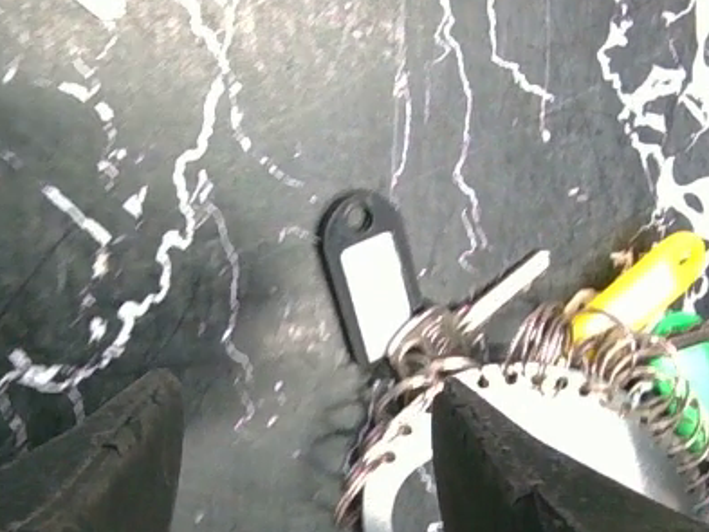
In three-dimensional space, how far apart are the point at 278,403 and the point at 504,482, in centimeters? ~10.3cm.
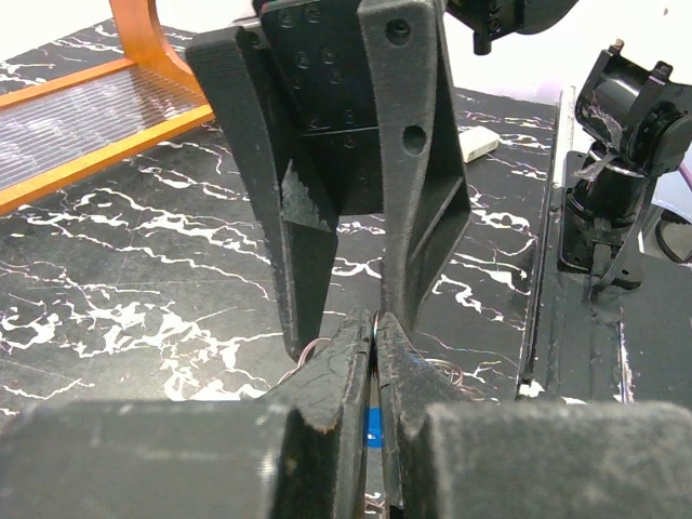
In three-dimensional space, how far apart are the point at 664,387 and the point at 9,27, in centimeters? ~92.3cm.
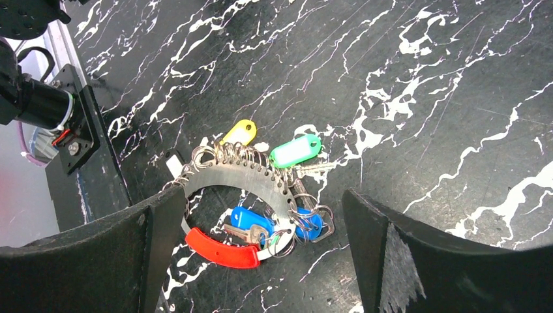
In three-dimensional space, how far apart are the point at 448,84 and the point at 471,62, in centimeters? ~2.2cm.
